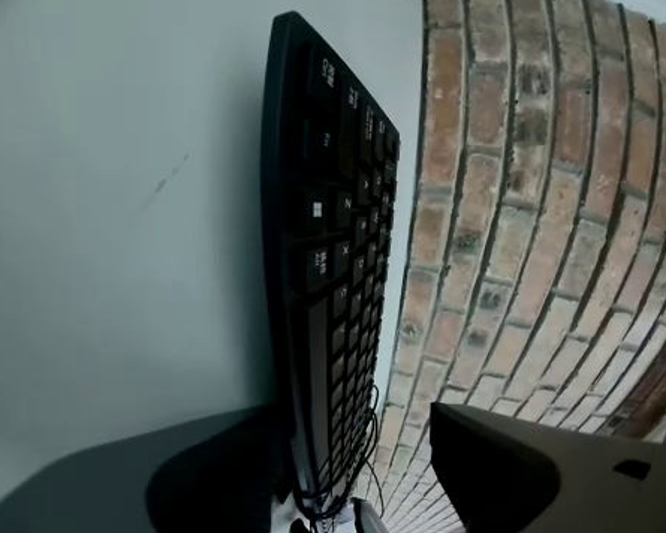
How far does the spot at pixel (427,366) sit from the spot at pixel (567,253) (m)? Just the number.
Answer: 0.281
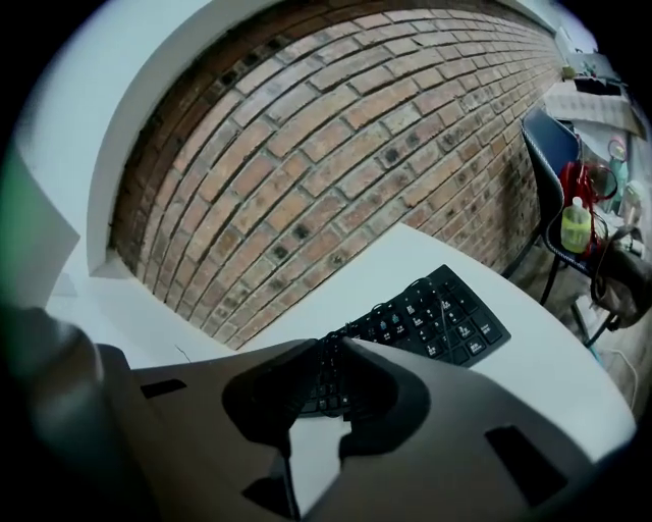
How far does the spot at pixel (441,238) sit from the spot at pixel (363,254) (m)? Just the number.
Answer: 0.260
